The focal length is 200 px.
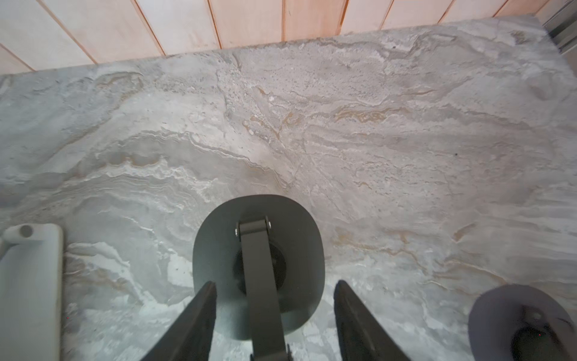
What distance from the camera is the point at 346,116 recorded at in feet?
0.67

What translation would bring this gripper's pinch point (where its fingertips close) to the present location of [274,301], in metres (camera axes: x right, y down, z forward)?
(0.001, 0.005, 0.002)

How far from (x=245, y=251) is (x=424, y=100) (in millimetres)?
226

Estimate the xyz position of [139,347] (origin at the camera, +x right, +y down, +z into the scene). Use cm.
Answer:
(-10.0, 12.0, 15.1)

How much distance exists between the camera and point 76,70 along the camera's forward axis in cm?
22.6

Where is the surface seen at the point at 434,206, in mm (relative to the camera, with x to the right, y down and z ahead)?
(141, 25, 177)

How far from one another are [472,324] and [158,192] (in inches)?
10.70

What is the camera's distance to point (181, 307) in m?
0.16

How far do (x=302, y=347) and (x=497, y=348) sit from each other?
14.2cm

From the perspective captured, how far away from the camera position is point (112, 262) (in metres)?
0.17

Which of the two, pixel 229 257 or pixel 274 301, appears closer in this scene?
pixel 274 301

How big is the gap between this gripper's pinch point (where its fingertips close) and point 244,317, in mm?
40

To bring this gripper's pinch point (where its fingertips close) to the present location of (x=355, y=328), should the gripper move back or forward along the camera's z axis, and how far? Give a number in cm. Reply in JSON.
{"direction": "back", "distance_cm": 2.4}

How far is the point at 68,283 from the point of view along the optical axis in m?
0.16

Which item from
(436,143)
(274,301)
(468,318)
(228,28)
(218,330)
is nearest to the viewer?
(274,301)

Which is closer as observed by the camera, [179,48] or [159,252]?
[159,252]

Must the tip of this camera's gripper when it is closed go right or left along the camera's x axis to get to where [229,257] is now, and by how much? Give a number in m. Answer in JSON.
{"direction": "left", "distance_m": 0.027}

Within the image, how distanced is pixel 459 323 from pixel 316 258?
0.418 ft

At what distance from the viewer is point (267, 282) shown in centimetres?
10.2

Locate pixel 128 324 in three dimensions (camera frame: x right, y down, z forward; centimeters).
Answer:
(-11.2, 10.7, 15.5)

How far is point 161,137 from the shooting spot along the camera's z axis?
0.20 metres

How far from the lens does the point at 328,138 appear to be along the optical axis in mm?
197

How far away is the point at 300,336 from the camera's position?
0.496ft

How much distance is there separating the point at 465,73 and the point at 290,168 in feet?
0.71

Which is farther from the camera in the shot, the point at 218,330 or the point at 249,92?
the point at 249,92

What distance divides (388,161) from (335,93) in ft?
0.28

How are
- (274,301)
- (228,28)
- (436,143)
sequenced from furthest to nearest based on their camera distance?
(228,28) → (436,143) → (274,301)
